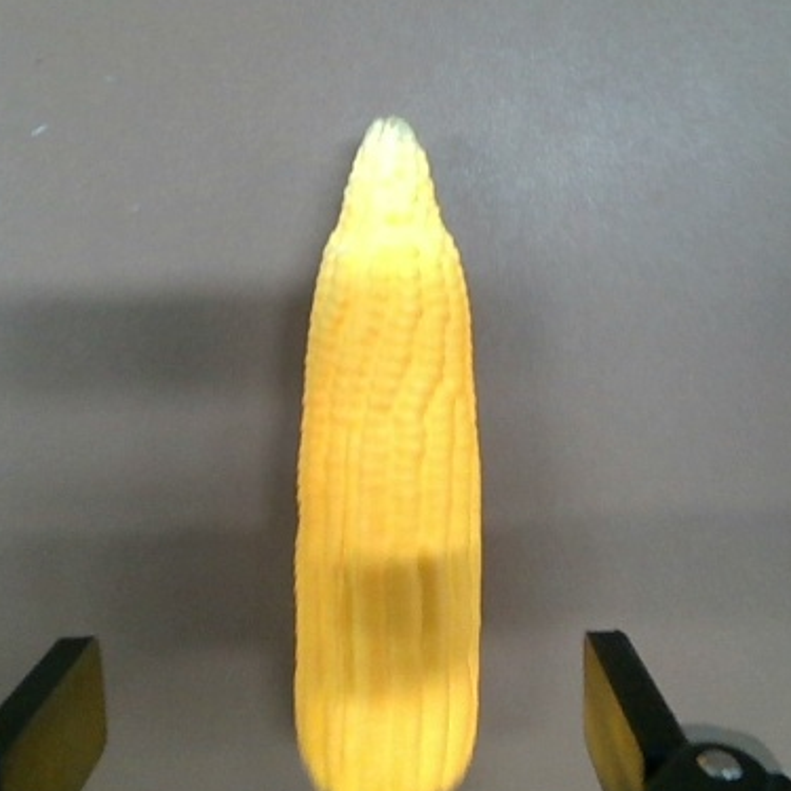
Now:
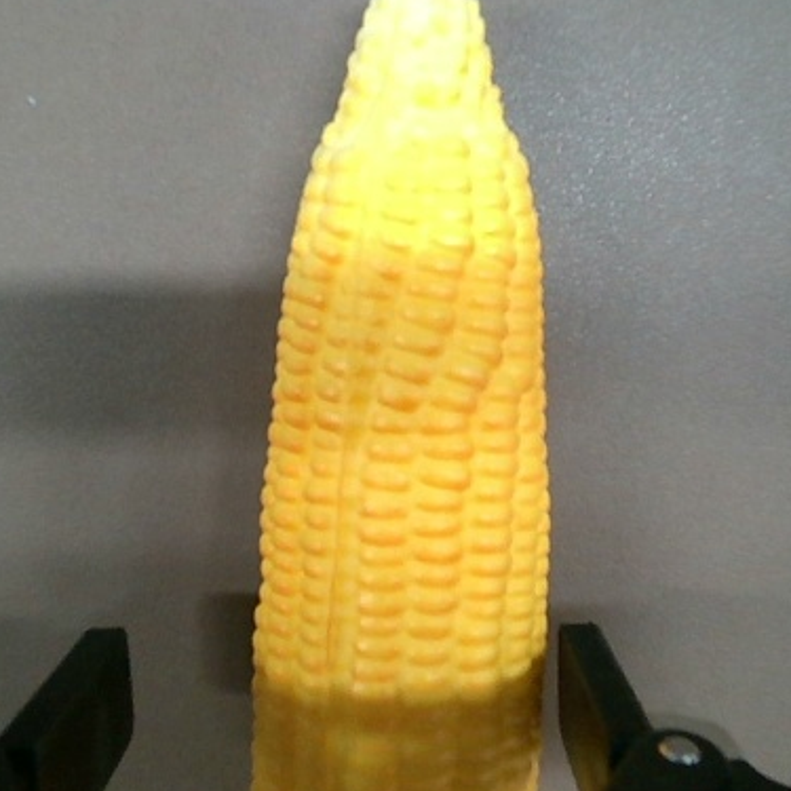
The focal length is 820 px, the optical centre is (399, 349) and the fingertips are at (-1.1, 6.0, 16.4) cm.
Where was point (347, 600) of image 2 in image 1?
[353, 525]
